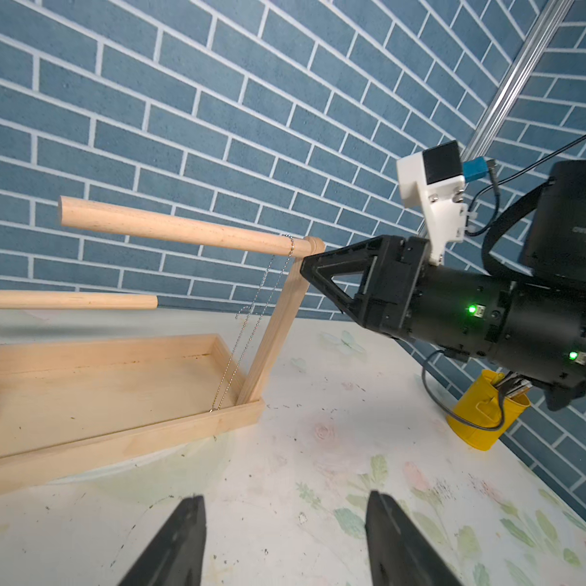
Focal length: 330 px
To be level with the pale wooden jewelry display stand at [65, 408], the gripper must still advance 21.7 centimeters.
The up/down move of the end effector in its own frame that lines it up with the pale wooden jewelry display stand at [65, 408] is 16.1 centimeters down.
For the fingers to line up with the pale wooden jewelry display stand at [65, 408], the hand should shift 24.1 centimeters left.
